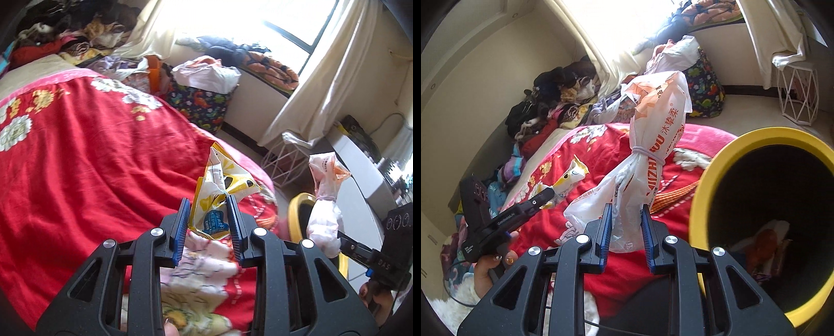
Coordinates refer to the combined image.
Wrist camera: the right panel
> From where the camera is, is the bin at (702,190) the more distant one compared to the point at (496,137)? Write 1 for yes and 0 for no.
0
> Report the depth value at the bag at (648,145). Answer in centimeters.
12.4 centimeters.
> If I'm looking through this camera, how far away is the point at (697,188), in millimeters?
It's 180 millimeters away.
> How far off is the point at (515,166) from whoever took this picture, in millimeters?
It's roughly 1133 millimeters from the lens.
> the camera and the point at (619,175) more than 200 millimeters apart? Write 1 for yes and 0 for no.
0
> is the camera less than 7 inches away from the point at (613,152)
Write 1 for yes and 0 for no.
0
